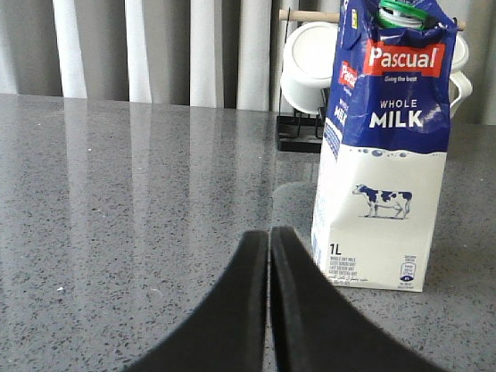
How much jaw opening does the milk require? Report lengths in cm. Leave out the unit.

9.1

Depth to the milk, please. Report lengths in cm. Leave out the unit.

26.7

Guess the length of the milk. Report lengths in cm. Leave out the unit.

19.3

